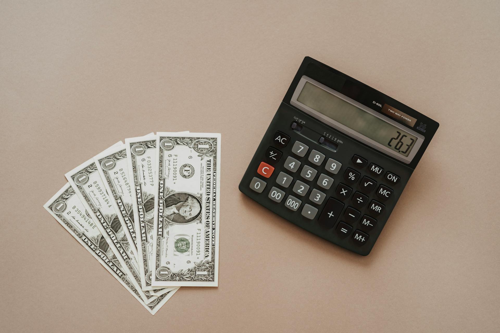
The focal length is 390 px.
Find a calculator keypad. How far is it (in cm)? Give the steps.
Position in the image: (324, 198)
Edge pixels: (260, 162), (384, 217)
Apparent size = sqrt((384 - 260)**2 + (217 - 162)**2) = 136 px
True size ~ 13.4 cm
Depth = focal length * true size / apparent size = 390 * 13.4 / 136 = 38.4 cm
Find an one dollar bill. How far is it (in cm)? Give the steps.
Position in the image: (107, 218)
Edge pixels: (80, 165), (149, 301)
Apparent size = sqrt((149 - 80)**2 + (301 - 165)**2) = 153 px
True size ~ 15.9 cm
Depth = focal length * true size / apparent size = 390 * 15.9 / 153 = 40.5 cm
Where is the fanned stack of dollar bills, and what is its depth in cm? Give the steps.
Position in the image: (148, 212)
Edge pixels: (121, 142), (177, 289)
Apparent size = sqrt((177 - 121)**2 + (289 - 142)**2) = 157 px
True size ~ 16.2 cm
Depth = focal length * true size / apparent size = 390 * 16.2 / 157 = 40.2 cm
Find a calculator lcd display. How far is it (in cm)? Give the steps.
Position in the image: (357, 119)
Edge pixels: (301, 91), (412, 147)
Apparent size = sqrt((412 - 301)**2 + (147 - 91)**2) = 124 px
True size ~ 12.2 cm
Depth = focal length * true size / apparent size = 390 * 12.2 / 124 = 38.4 cm
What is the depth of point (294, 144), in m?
0.381
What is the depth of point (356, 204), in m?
0.381
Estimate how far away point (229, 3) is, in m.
0.407
